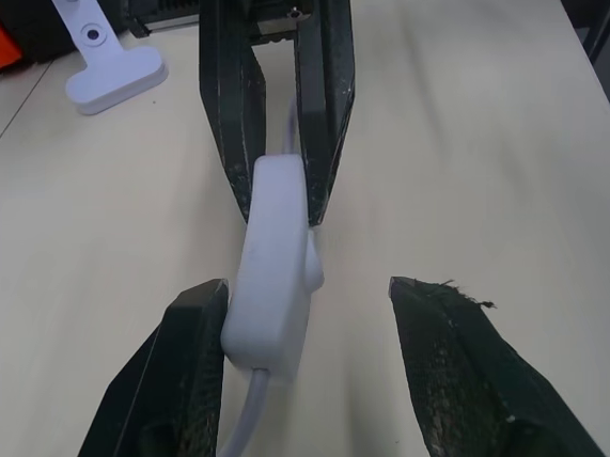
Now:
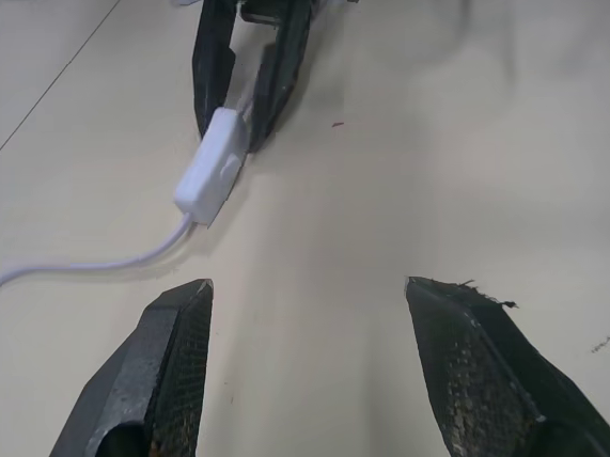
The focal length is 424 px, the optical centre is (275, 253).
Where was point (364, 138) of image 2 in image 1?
hidden
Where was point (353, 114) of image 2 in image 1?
hidden
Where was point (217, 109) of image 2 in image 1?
moved
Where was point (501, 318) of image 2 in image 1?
on the gripper
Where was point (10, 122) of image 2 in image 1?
out of view
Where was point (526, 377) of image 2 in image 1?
on the gripper
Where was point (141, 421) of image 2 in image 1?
on the gripper
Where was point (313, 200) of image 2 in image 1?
hidden
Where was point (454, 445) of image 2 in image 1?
on the gripper
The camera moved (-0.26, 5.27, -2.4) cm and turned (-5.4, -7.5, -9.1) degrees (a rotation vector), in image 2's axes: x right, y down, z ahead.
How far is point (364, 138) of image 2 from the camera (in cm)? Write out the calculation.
In image 1: hidden, so can't triangulate
Depth by eye ≈ 21.6 cm
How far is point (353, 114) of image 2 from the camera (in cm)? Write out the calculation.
In image 1: hidden, so can't triangulate
Depth by eye ≈ 22.6 cm
